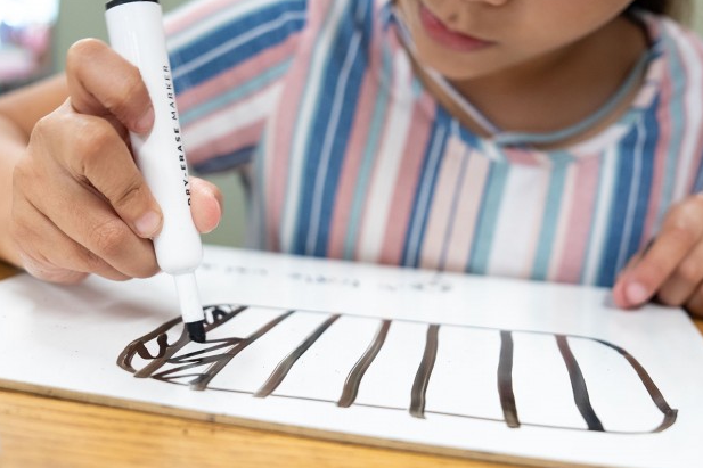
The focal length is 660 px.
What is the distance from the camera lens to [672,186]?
50 cm

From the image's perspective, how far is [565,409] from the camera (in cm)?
23

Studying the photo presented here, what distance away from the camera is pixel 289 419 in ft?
0.69

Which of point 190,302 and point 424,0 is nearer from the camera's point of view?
point 190,302

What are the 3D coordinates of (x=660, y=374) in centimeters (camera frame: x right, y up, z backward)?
(13, -6, -27)

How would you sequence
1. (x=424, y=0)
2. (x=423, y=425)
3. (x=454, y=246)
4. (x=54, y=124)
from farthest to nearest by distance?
(x=454, y=246)
(x=424, y=0)
(x=54, y=124)
(x=423, y=425)

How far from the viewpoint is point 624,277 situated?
38 cm

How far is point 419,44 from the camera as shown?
1.38ft

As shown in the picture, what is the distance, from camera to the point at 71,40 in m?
1.23

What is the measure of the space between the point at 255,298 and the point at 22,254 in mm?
113

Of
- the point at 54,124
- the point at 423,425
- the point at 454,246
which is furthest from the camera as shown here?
the point at 454,246

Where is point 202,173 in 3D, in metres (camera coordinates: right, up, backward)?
(-0.12, 0.05, -0.54)

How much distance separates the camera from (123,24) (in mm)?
243

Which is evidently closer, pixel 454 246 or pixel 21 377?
pixel 21 377

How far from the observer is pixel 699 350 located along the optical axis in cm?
31

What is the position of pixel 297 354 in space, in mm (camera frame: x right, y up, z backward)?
(-21, -48, -260)

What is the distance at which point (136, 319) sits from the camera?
11.5 inches

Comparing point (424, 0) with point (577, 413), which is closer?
point (577, 413)

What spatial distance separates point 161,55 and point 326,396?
142 millimetres

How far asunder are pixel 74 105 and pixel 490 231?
12.5 inches

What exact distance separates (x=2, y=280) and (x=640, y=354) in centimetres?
31

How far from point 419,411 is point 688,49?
47cm

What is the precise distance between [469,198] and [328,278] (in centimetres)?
15
